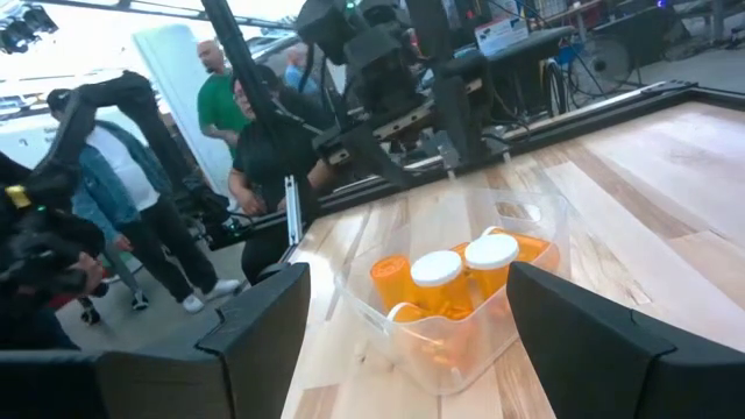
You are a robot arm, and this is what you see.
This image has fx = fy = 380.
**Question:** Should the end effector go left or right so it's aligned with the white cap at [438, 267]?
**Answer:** right

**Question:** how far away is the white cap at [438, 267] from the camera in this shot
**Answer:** approx. 12.6 inches

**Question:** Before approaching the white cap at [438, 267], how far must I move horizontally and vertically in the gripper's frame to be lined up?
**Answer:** right 1.7 inches, then down 3.9 inches

